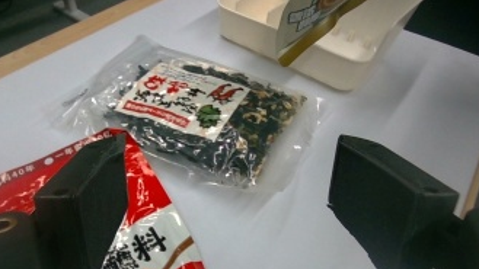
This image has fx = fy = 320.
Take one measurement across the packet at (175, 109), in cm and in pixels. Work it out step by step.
Real span ≈ 25.4 cm
Edge pixels: (93, 80), (300, 154)
Span in pixels = √((300 - 93)² + (154 - 80)²) = 220 px
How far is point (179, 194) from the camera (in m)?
0.298
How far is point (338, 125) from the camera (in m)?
0.366
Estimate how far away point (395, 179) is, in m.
0.079
